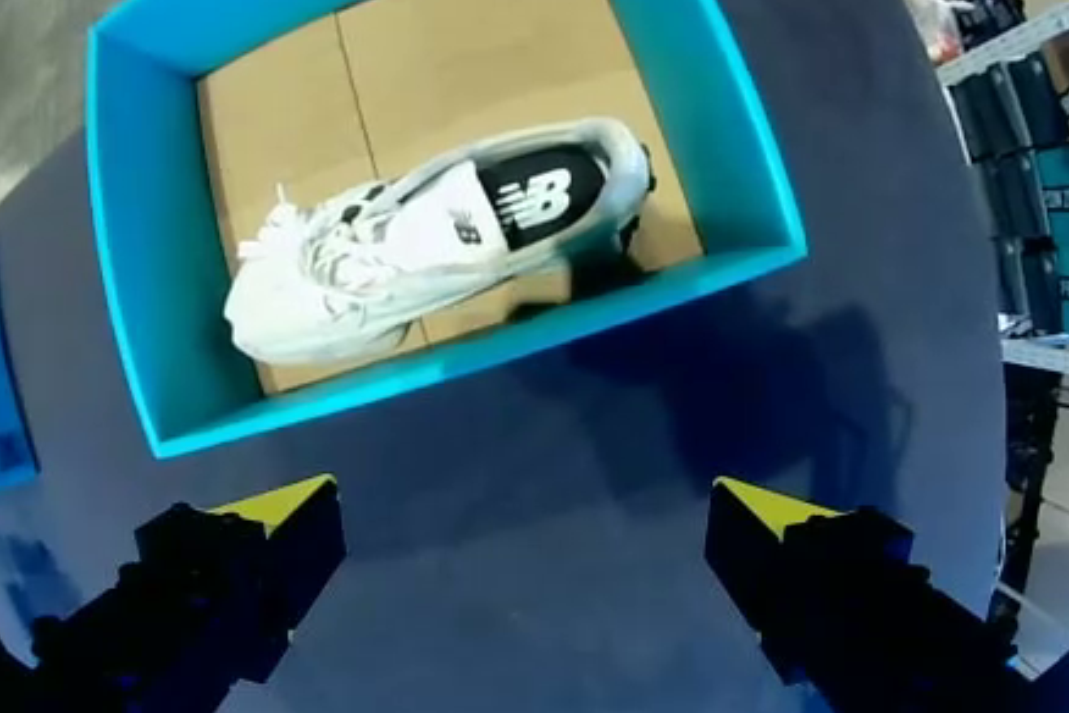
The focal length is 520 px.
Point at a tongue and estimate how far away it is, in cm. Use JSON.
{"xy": [447, 225], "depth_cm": 26.3}
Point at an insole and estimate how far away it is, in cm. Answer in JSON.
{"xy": [545, 189], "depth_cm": 31.3}
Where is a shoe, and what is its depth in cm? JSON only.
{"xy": [333, 279], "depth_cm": 27.4}
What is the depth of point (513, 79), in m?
0.356
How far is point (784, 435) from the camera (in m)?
0.364
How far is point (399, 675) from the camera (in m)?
0.379
